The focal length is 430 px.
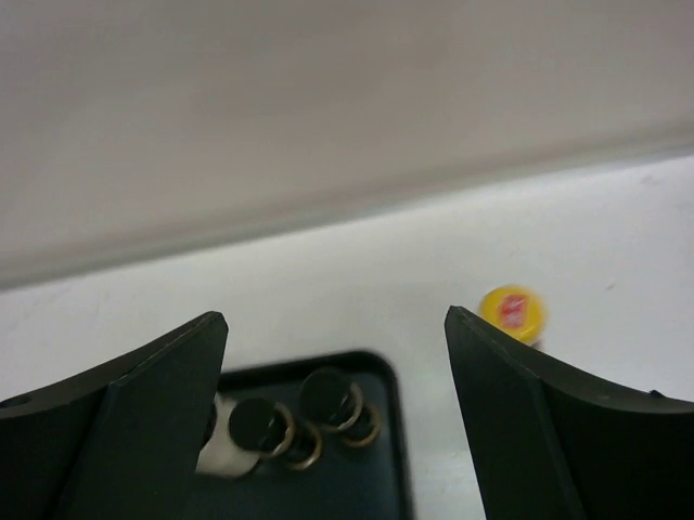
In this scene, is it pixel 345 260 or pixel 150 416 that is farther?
pixel 345 260

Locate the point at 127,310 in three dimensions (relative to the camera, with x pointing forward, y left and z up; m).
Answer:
(0.563, 0.294, -0.062)

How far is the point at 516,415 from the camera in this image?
0.284 feet

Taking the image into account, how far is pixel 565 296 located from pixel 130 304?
52.6 centimetres

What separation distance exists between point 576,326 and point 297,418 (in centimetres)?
27.9

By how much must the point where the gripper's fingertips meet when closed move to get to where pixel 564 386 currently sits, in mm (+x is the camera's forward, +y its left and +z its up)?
(-72, -44, -3)

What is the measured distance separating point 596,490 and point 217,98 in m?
0.434

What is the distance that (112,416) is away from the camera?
0.080m

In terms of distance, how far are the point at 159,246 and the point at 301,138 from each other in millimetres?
296

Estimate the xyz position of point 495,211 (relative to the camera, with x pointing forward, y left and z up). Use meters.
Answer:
(0.487, -0.167, 0.060)

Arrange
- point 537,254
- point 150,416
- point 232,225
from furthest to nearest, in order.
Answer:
point 232,225 → point 537,254 → point 150,416

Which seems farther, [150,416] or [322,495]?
[322,495]

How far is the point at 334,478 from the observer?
380 mm

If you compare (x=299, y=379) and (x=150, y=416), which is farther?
(x=299, y=379)

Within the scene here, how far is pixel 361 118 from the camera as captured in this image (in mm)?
438

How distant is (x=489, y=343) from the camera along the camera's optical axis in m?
0.105

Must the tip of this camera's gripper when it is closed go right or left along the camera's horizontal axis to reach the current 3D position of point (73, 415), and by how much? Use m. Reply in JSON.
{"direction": "left", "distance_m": 0.040}

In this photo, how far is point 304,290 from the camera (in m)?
0.500

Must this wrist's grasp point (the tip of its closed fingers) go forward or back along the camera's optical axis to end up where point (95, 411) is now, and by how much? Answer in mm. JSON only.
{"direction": "back", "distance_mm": 74}

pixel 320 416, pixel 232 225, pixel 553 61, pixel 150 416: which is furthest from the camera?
pixel 232 225

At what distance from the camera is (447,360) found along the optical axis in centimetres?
41.1

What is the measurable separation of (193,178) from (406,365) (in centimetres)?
32.7

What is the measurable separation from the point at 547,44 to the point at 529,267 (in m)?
0.208

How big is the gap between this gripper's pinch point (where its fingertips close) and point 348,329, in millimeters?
312

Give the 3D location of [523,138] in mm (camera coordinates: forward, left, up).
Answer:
(462, -190, 137)

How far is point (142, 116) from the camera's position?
429 millimetres

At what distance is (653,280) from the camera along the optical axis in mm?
397
